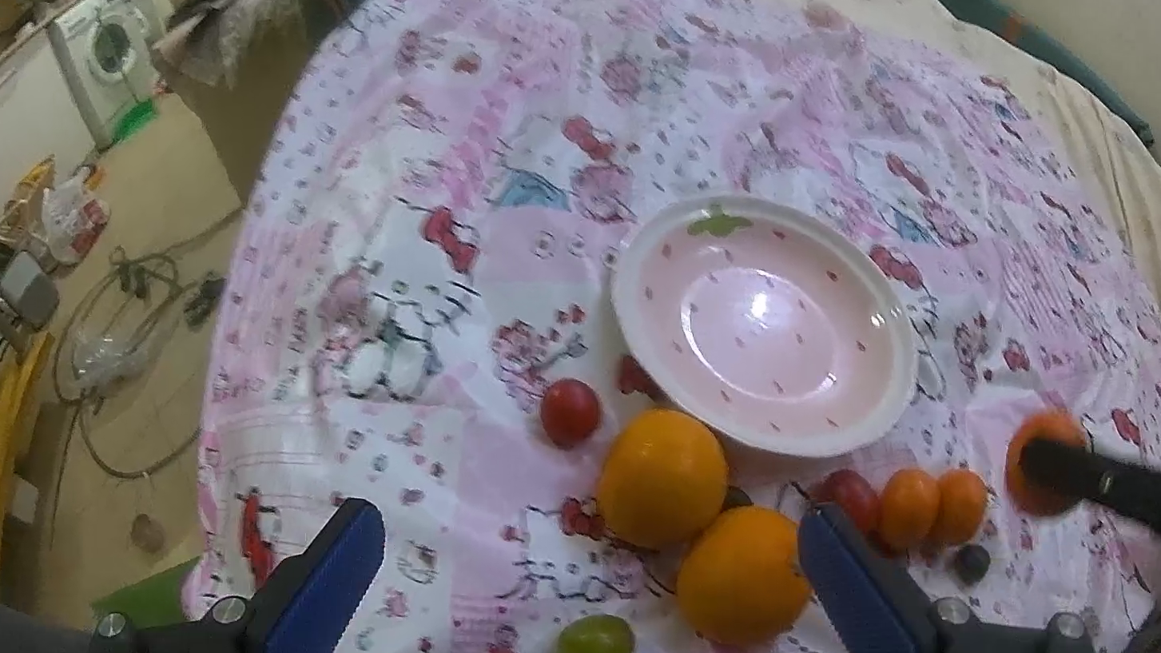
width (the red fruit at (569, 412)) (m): 0.031
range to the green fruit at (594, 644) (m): 0.173
